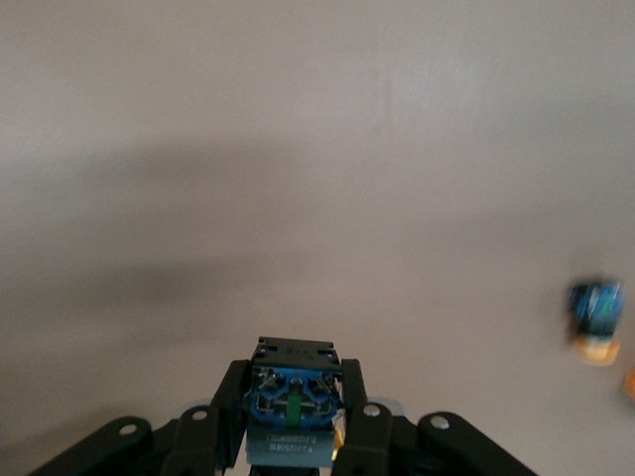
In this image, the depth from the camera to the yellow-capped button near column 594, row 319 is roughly 15.0 inches.
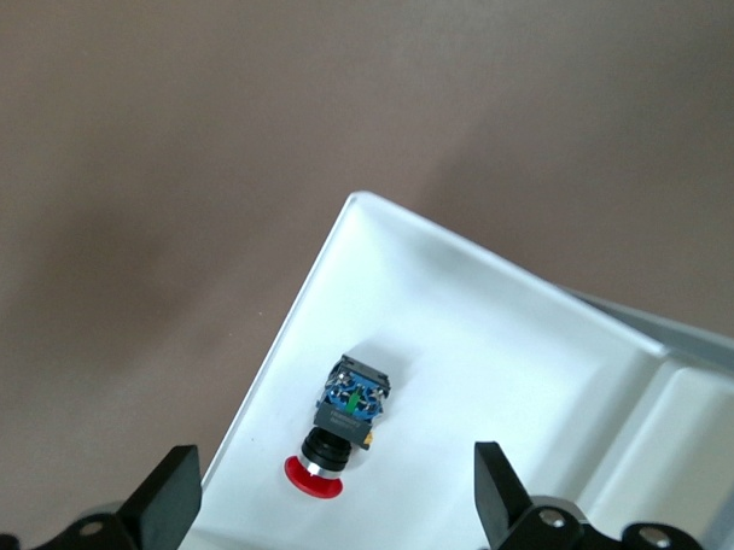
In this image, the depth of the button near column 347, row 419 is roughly 10.8 inches.
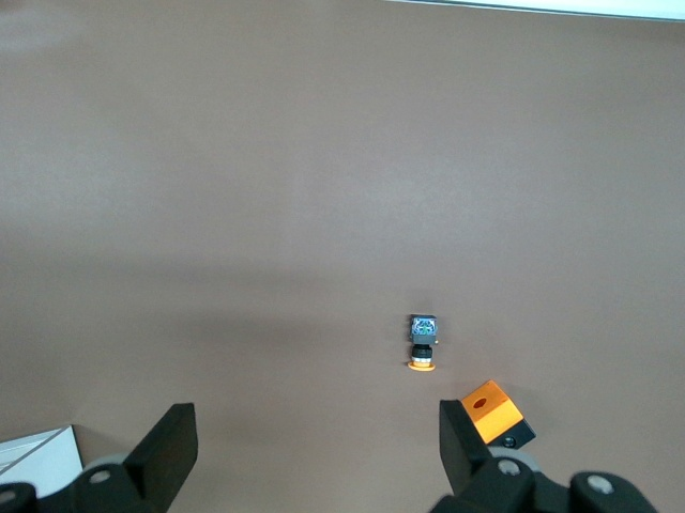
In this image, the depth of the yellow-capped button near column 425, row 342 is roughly 23.1 inches.
